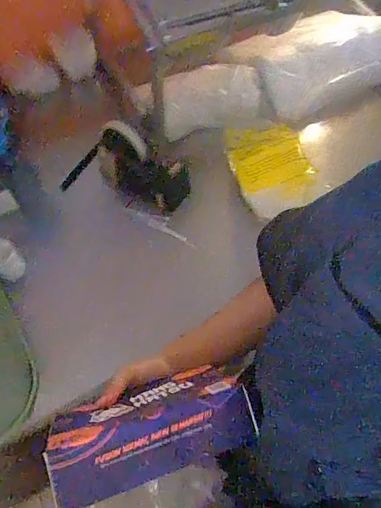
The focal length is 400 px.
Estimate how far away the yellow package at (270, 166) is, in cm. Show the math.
Opposite edges: (229, 129), (270, 219)
Real size ~ 17.5 cm
Size in pixels = sqrt((270 - 229)**2 + (219 - 129)**2) = 99 px
Distance from the camera = focal length * real size / size in pixels = 400 * 17.5 / 99 = 70.7 cm
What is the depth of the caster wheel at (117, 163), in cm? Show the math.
Opposite edges: (88, 152), (175, 210)
Real size ~ 17.4 cm
Size in pixels = sqrt((175 - 88)**2 + (210 - 152)**2) = 105 px
Distance from the camera = focal length * real size / size in pixels = 400 * 17.4 / 105 = 66.3 cm
